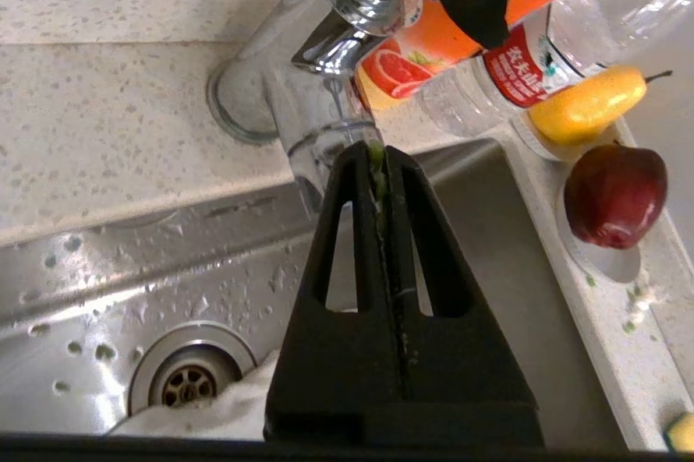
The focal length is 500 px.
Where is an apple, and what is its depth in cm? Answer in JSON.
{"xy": [616, 182], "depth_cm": 39.7}
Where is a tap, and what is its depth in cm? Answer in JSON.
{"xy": [331, 5], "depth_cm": 19.3}
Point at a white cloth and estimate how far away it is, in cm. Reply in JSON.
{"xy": [228, 416], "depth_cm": 39.9}
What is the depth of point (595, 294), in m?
0.424
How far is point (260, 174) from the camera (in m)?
0.273
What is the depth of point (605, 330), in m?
0.414
